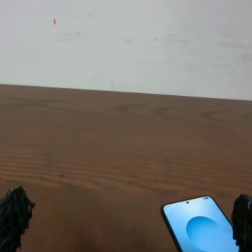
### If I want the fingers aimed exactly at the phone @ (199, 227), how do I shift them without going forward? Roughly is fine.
right: 82 mm and down: 154 mm

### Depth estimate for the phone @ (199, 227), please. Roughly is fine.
268 mm

